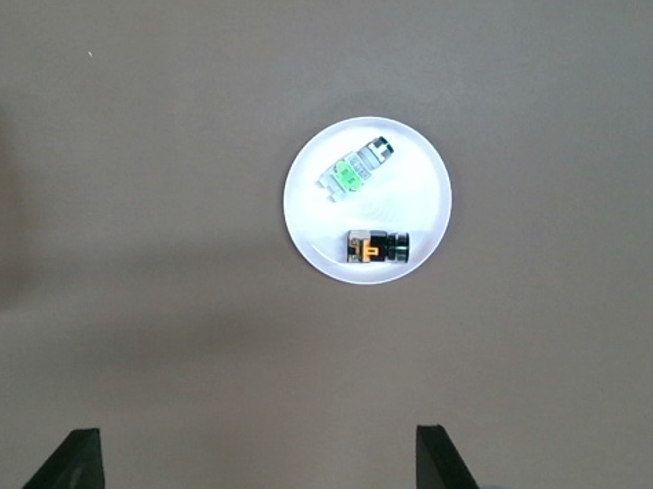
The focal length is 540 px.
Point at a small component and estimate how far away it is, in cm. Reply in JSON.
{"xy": [368, 247], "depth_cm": 57.3}
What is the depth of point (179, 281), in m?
0.62
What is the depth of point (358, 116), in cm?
58.8
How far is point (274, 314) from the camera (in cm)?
62.6
